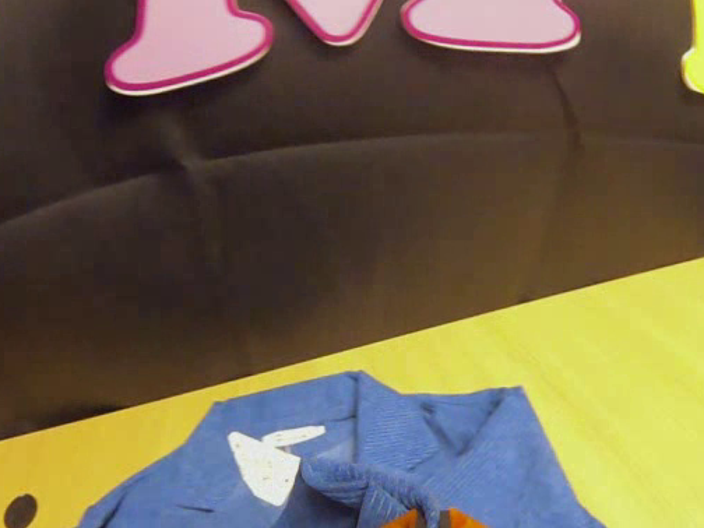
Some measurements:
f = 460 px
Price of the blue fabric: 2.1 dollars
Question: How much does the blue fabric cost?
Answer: The blue fabric costs 2.1 dollars.

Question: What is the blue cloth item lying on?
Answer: A yellowish tabletop

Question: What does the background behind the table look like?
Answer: It is a dark, brownish-black backdrop with pink shapes with darker pink outlines along the top.

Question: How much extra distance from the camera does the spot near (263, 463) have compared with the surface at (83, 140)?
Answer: 4.7 centimeters

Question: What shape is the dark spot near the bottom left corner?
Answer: Round or oval

